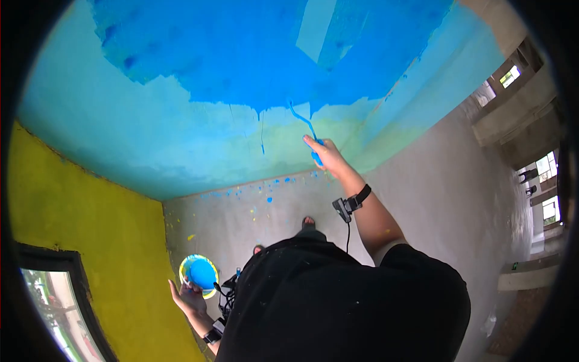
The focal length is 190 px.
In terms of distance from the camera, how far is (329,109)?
30.98 inches

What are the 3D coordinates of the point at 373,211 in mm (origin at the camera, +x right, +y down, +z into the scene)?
(197, 71, 408)

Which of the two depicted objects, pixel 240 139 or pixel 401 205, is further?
pixel 401 205

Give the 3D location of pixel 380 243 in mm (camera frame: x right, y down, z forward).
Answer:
(213, 148, 385)

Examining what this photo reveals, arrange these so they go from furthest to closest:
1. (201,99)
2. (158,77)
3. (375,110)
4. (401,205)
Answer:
(401,205), (375,110), (201,99), (158,77)

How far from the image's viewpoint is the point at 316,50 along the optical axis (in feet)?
1.467

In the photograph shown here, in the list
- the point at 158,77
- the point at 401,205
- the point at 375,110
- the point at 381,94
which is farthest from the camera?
the point at 401,205

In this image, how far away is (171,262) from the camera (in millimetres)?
1321

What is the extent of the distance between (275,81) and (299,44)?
0.535 ft

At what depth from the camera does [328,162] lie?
452 mm

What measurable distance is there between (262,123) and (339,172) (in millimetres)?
471

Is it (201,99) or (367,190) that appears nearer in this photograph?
(367,190)

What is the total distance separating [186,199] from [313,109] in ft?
4.618

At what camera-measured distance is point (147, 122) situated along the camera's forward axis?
1.635 feet

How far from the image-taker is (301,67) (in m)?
0.507

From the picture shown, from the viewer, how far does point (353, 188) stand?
0.435 metres

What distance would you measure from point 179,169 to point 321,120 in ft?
2.730

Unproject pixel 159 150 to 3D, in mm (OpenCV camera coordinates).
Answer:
(-590, -140, 675)

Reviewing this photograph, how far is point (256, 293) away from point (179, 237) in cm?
145.9

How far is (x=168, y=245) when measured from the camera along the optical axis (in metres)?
1.354

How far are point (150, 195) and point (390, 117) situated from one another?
1.808 meters

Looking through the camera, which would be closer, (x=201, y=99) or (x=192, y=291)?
(x=192, y=291)

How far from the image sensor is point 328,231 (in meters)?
1.637
